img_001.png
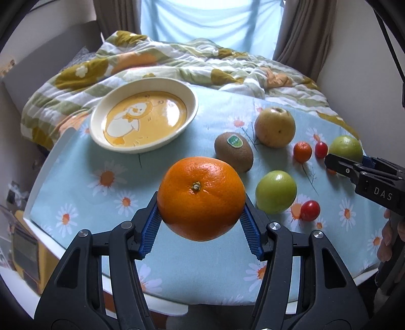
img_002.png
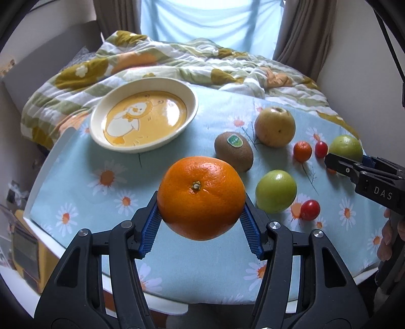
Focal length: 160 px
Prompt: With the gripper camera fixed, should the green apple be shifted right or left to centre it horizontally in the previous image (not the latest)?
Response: left

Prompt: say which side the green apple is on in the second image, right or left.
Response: right

